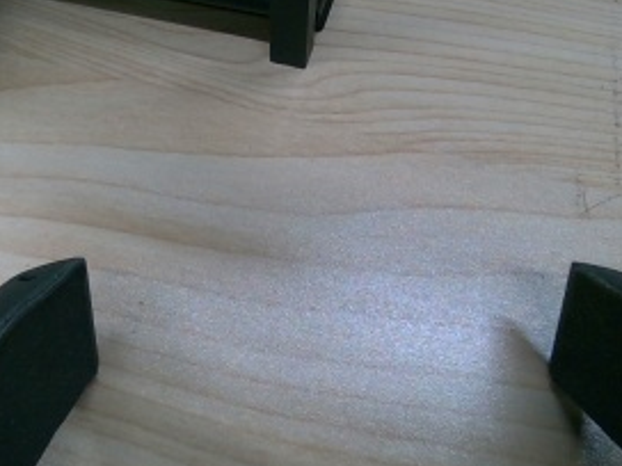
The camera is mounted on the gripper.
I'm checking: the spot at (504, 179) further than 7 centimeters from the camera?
Yes
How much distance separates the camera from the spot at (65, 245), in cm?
9.9
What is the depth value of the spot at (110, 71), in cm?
12.2
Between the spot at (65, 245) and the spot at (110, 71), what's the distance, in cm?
4.8
